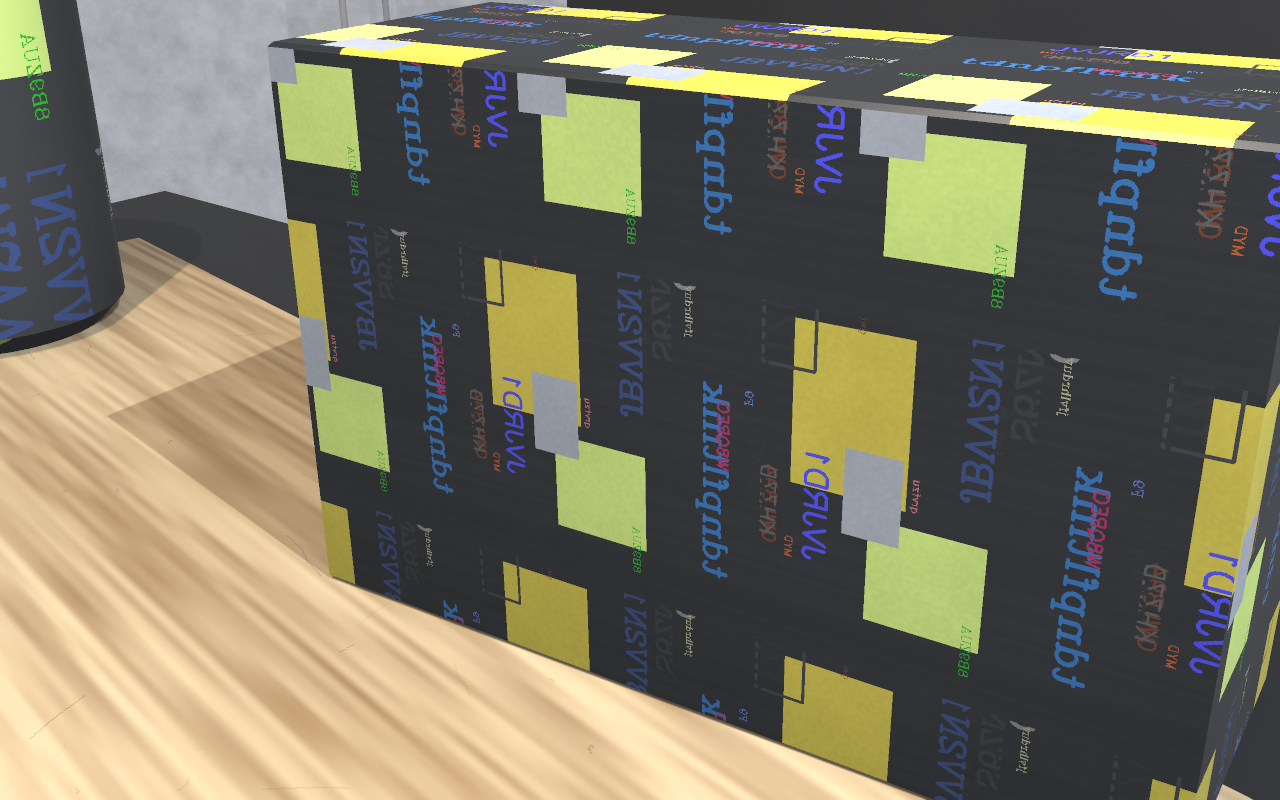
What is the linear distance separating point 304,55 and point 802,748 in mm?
140

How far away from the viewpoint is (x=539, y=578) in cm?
24.1

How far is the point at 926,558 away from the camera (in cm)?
19.5

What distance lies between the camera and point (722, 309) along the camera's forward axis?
20.0 centimetres

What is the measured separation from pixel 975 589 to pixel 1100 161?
0.063 metres

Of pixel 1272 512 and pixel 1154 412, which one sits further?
pixel 1272 512

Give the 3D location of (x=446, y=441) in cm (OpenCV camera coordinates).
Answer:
(-3.4, 0.7, 24.2)

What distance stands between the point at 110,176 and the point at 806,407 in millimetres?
2832

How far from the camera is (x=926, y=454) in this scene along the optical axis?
0.190 metres

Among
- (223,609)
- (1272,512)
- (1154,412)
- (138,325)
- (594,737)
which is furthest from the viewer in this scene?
(138,325)

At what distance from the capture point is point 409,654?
0.249 m

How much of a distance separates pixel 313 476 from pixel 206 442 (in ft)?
0.118

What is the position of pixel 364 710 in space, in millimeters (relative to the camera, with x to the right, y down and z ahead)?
(-47, 53, 233)

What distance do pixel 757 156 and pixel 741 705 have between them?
9.0cm

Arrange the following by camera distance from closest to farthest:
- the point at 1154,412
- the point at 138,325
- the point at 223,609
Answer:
the point at 1154,412
the point at 223,609
the point at 138,325

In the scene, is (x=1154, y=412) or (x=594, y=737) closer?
(x=1154, y=412)

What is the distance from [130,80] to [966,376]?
2791 millimetres

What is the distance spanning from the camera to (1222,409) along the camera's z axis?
0.165m

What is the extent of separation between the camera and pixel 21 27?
36.6 cm

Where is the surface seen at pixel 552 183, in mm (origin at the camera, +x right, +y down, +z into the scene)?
(-13, -33, 210)

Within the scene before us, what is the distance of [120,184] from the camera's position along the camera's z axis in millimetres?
2780

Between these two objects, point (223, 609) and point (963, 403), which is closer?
point (963, 403)

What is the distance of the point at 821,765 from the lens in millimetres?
218
